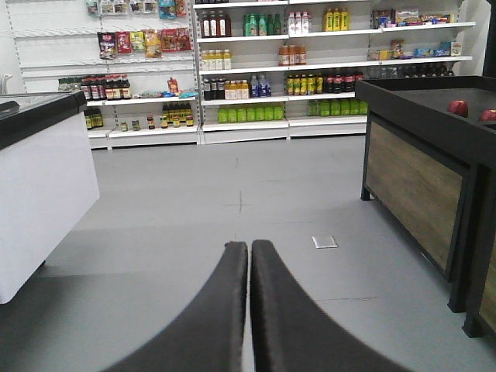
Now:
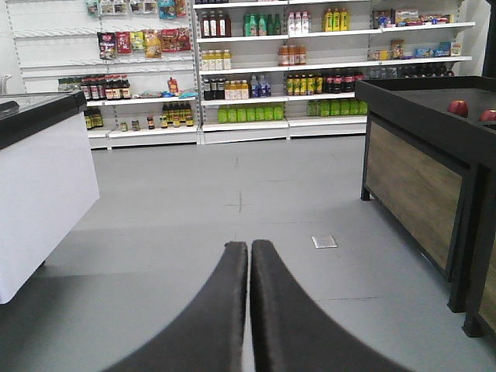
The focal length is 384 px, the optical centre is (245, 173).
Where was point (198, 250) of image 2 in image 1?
[198, 250]
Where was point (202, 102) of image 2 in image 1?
[202, 102]
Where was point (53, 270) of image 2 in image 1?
[53, 270]
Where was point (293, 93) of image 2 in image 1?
[293, 93]
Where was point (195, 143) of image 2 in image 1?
[195, 143]
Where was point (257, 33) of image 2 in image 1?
[257, 33]
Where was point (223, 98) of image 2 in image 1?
[223, 97]
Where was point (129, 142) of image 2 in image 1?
[129, 142]
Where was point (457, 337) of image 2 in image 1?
[457, 337]
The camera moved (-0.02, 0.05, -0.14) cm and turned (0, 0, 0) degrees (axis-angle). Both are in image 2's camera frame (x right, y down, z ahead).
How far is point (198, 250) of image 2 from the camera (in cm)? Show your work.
In image 1: (198, 250)
Lens distortion: small
Corrected for the turn = (198, 250) rotated by (0, 0, 0) degrees = (198, 250)
Parallax in x = 198 - 198 = 0 px, too small to triangulate
Depth ≈ 201.1 cm
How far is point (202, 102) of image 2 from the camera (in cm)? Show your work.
In image 1: (202, 102)
Lens distortion: small
Corrected for the turn = (202, 102) rotated by (0, 0, 0) degrees = (202, 102)
Parallax in x = 202 - 202 = 0 px, too small to triangulate
Depth ≈ 399.9 cm
